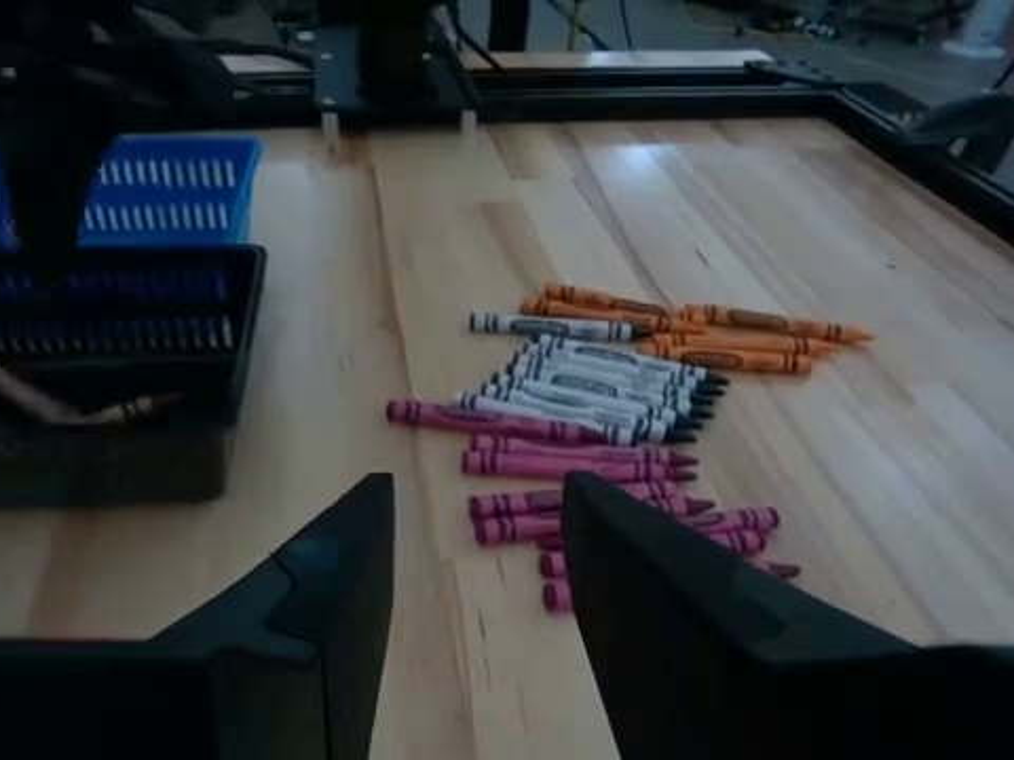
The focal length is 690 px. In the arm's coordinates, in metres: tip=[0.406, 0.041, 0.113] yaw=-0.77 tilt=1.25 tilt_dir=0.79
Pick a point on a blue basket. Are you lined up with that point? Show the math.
Blue basket: at (167, 199)
Where the gripper would land, going straight down: below the picture
Error right in the picture ≈ -0.146 m
Error up in the picture ≈ 0.291 m
Picture right, in the arm's axes = (cos(yaw), sin(yaw)) = (cos(-0.77), sin(-0.77)) = (0.718, -0.696)
Picture up, in the arm's axes = (-sin(yaw), cos(yaw)) = (0.696, 0.718)
Move = error right · picture right + error up · picture up = -0.146 · (0.718, -0.696) + 0.291 · (0.696, 0.718) = (0.098, 0.311) m
New position = tip + move = (0.406, 0.041) + (0.098, 0.311) = (0.504, 0.352) m
Length of the move = √(0.098² + 0.311²) = 0.326 m
Lined up (within 0.02 m)? 0.326 ≥ 0.02, so no
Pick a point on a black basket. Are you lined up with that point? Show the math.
Black basket: at (117, 328)
Where the gripper would land, going straight down: below the picture
Error right in the picture ≈ -0.141 m
Error up in the picture ≈ 0.181 m
Picture right, in the arm's axes = (cos(yaw), sin(yaw)) = (cos(-0.77), sin(-0.77)) = (0.718, -0.696)
Picture up, in the arm's axes = (-sin(yaw), cos(yaw)) = (0.696, 0.718)
Move = error right · picture right + error up · picture up = -0.141 · (0.718, -0.696) + 0.181 · (0.696, 0.718) = (0.025, 0.228) m
New position = tip + move = (0.406, 0.041) + (0.025, 0.228) = (0.431, 0.269) m
Length of the move = √(0.025² + 0.228²) = 0.229 m
Lined up (within 0.02 m)? 0.229 ≥ 0.02, so no
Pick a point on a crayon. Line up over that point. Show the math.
Crayon: at (698, 313)
Where the gripper would land, going straight down: below the picture
Error right in the picture ≈ 0.136 m
Error up in the picture ≈ 0.218 m
Picture right, in the arm's axes = (cos(yaw), sin(yaw)) = (cos(-0.77), sin(-0.77)) = (0.718, -0.696)
Picture up, in the arm's axes = (-sin(yaw), cos(yaw)) = (0.696, 0.718)
Move = error right · picture right + error up · picture up = 0.136 · (0.718, -0.696) + 0.218 · (0.696, 0.718) = (0.249, 0.062) m
New position = tip + move = (0.406, 0.041) + (0.249, 0.062) = (0.655, 0.103) m
Length of the move = √(0.249² + 0.062²) = 0.257 m
Lined up before the move (within 0.02 m)? 0.257 ≥ 0.02, so no
